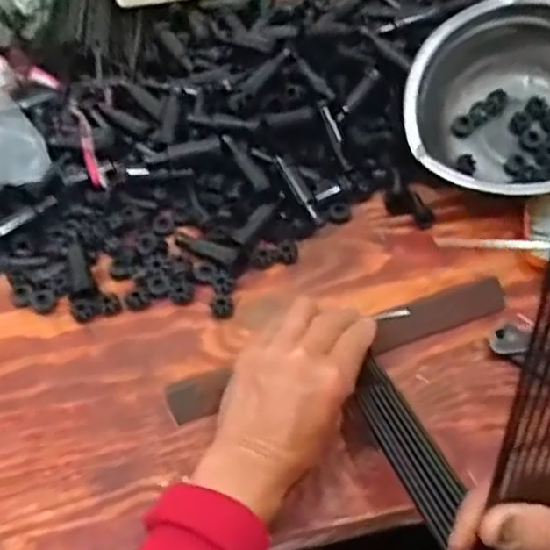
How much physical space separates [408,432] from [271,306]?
0.568 feet

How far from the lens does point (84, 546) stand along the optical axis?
0.454m

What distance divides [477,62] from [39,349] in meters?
0.457

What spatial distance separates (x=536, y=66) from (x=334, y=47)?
18.9 cm

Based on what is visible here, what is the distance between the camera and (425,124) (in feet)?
2.075

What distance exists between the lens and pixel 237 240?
587 millimetres

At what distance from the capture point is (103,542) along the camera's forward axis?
0.453 metres

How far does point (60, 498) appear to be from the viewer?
18.55 inches

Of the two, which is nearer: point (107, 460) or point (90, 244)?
point (107, 460)

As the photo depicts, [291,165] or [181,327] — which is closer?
[181,327]

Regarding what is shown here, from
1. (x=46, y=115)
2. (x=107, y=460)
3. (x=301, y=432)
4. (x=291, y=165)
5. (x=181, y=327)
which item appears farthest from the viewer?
(x=46, y=115)

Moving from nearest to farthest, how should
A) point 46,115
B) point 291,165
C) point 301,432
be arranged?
point 301,432 → point 291,165 → point 46,115

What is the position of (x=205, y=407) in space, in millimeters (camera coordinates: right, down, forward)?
(-49, 95, 498)

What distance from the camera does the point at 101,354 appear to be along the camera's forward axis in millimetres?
553

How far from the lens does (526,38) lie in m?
0.643

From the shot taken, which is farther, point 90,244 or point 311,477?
point 90,244

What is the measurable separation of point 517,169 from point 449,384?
0.232 metres

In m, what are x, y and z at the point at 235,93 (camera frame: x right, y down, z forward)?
(-0.036, -0.168, 0.681)

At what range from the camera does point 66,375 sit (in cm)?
54.6

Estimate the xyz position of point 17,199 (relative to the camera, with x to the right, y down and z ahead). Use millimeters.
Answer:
(-222, -64, 639)

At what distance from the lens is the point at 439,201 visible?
608mm

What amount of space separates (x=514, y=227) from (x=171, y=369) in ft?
0.993

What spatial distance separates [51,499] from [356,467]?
0.207 metres
